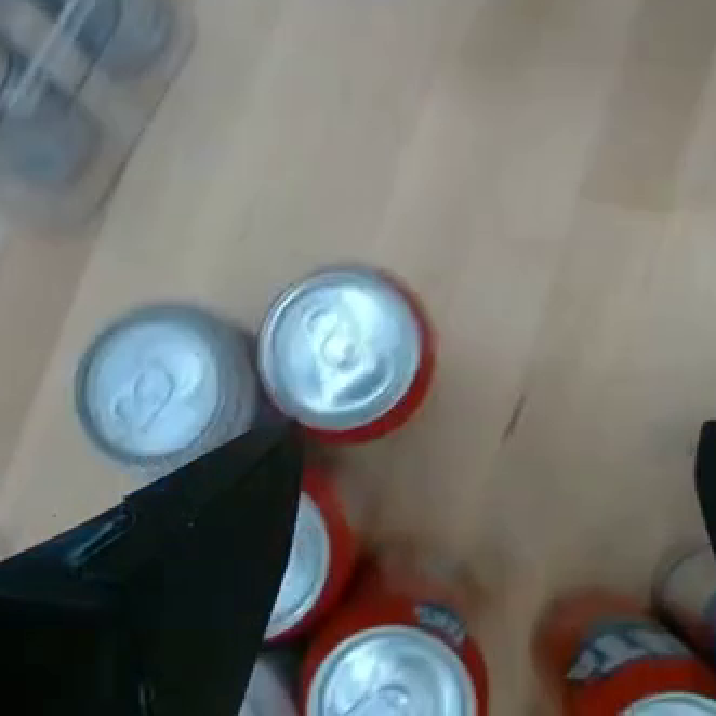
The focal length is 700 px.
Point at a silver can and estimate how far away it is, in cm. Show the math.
Pixel: (390, 671)
Edge pixels: (316, 670), (466, 670)
Apparent size = 466 - 316 = 150 px
Actual size ≈ 4.8 cm
Depth = focal length × actual size / apparent size = 700 × 4.8 / 150 = 22.4 cm
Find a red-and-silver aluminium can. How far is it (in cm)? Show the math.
Pixel: (347, 345)
Edge pixels: (308, 276), (386, 433)
Apparent size = √((386 - 308)² + (433 - 276)²) = 175 px
Actual size ≈ 6.0 cm
Depth = focal length × actual size / apparent size = 700 × 6.0 / 175 = 24.0 cm
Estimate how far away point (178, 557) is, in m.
0.069
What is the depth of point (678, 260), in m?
0.359
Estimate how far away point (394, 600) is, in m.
0.242
